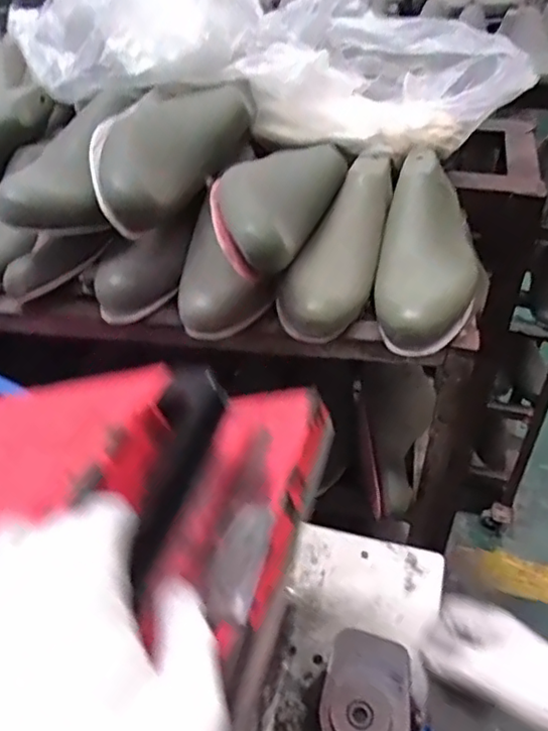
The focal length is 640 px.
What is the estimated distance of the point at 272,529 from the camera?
0.380 meters

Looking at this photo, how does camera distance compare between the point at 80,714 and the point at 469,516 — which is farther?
the point at 469,516

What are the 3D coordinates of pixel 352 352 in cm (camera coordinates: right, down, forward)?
(7.3, -1.2, 60.3)

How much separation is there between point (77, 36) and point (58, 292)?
0.280 m

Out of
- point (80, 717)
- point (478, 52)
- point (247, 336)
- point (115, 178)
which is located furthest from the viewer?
point (478, 52)

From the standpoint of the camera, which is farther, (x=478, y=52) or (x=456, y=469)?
(x=456, y=469)

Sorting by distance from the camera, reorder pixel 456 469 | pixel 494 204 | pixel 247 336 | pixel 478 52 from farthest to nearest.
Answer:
pixel 456 469 → pixel 494 204 → pixel 478 52 → pixel 247 336

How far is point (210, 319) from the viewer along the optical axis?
58.0 cm

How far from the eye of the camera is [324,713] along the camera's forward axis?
467 mm

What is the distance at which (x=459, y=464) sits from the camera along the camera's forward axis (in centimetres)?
156.3

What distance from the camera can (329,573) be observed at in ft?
2.059

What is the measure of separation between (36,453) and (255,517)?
0.435 feet

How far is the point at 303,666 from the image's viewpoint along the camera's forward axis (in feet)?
1.824

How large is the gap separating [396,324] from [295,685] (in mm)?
321

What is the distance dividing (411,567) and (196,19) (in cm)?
60.4

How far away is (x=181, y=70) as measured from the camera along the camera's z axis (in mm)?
665

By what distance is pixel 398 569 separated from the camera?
0.628 meters

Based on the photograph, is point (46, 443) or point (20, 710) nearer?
point (20, 710)

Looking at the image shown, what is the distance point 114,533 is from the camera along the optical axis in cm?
27.4

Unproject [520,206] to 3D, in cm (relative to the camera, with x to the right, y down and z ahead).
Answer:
(28.8, -18.6, 76.1)

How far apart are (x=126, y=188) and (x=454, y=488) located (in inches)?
50.29

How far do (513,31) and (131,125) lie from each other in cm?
94.9

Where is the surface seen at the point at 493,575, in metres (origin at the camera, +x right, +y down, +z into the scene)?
(0.537, 0.514, 1.572)
